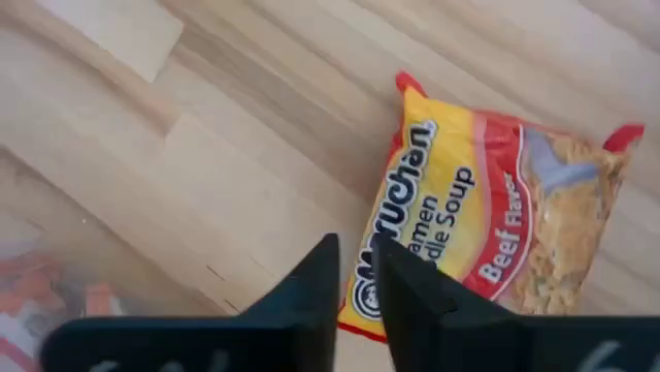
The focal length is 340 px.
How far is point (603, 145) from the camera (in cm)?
16.9
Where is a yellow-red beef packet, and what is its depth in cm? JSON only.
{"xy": [495, 216], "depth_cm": 14.5}
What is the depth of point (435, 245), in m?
0.150
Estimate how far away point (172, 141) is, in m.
0.202
